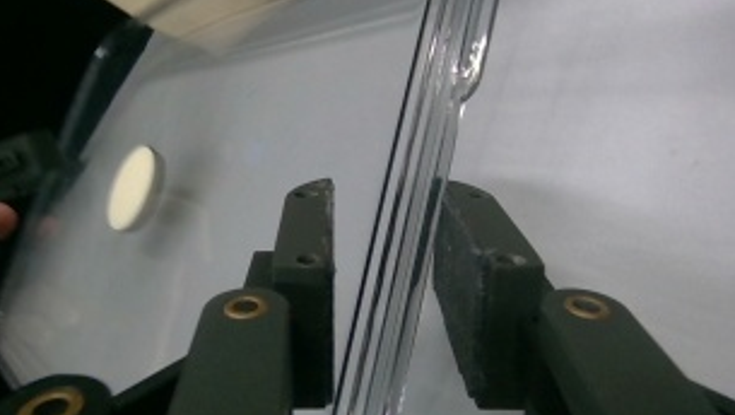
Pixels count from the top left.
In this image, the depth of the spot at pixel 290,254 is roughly 7.9 cm.
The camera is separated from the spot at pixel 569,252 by 10.2 cm.
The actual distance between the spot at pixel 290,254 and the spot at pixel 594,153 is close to 6.7 cm.
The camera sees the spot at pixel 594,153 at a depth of 10.8 cm.
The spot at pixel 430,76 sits 14.1 cm from the camera.
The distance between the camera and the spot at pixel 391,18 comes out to 17.9 cm.
